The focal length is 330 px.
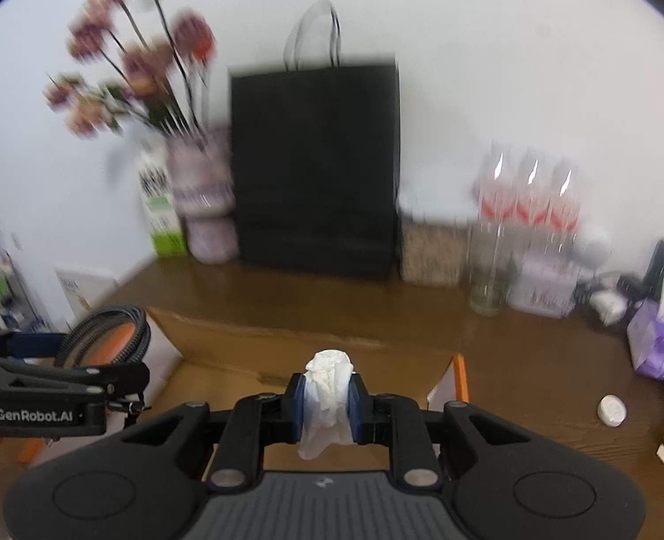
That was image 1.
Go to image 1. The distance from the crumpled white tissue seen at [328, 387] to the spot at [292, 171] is 39.0 centimetres.
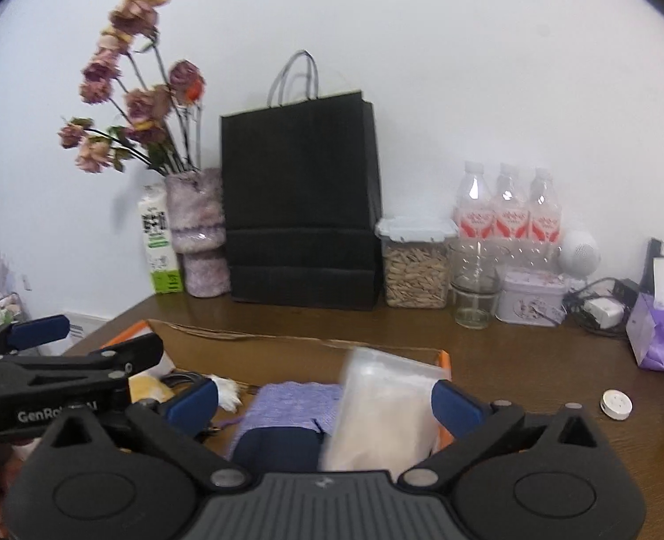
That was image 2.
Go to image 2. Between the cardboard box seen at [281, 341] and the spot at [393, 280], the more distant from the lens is the spot at [393, 280].
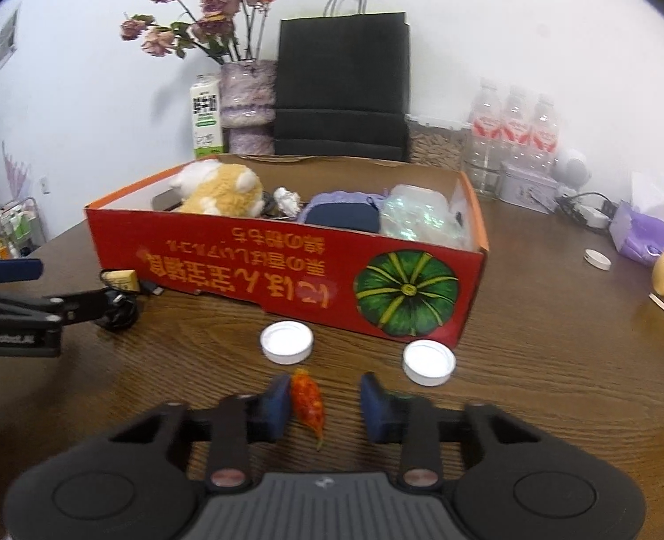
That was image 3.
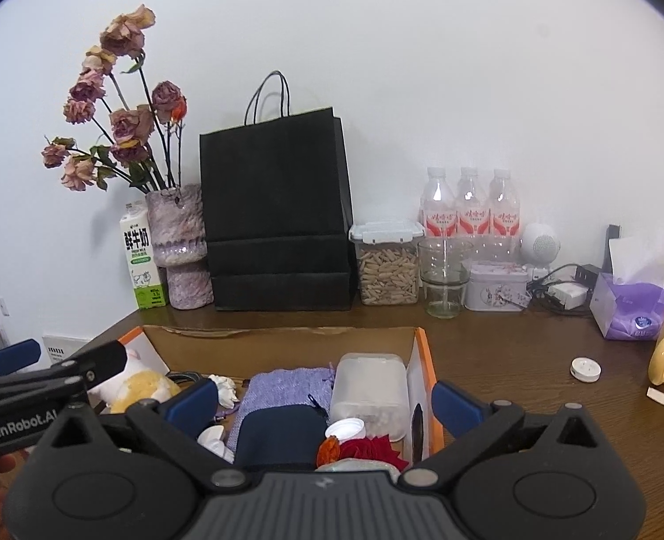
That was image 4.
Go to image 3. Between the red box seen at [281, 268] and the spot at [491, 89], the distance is 58.3 centimetres.
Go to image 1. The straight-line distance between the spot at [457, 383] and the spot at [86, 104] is 62.3 centimetres.
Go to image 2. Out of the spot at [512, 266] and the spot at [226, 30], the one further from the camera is the spot at [226, 30].
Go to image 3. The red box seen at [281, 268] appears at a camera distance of 19.9 centimetres.
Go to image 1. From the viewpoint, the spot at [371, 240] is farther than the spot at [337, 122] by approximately 6.2 centimetres.
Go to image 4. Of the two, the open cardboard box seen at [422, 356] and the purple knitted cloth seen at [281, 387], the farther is the purple knitted cloth.
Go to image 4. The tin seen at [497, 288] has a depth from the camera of 47.0 centimetres.
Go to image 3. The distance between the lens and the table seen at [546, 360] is 18.5 centimetres.
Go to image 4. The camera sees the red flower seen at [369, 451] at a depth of 19.5 centimetres.
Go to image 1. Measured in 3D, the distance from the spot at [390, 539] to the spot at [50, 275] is 153.9 centimetres.
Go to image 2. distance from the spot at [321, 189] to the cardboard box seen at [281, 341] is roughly 25.8 centimetres
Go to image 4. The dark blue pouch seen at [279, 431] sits 22.1 centimetres from the camera.
